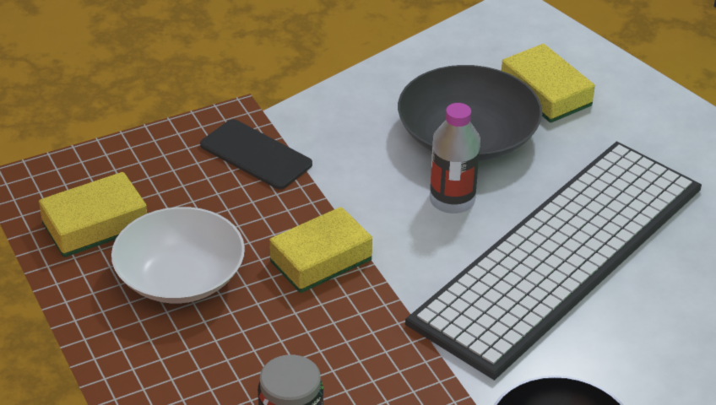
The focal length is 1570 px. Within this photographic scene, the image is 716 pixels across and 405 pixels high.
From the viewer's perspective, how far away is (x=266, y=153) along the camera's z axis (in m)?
2.038

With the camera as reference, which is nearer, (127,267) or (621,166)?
(127,267)

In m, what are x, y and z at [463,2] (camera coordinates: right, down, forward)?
(0.234, -0.441, 3.470)

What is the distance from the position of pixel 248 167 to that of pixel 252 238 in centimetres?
12.5

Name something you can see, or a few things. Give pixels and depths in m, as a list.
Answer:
- keyboard [552,259]: 1.883 m
- sponge [91,213]: 1.901 m

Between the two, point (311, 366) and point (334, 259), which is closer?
point (311, 366)

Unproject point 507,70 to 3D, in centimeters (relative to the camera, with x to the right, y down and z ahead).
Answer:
(20.5, -18.1, 214.8)

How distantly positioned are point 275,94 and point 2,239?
653 millimetres

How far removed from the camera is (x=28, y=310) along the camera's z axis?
2.745 m

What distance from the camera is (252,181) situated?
2.009m

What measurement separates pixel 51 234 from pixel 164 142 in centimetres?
22.6

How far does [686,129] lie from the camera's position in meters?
2.100

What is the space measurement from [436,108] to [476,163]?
199 mm

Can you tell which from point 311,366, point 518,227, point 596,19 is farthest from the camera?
point 596,19

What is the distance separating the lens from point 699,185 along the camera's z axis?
199.5 centimetres

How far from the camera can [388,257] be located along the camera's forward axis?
1907 mm

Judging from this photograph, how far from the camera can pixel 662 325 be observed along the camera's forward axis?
1.828 metres

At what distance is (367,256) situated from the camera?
1.893 metres
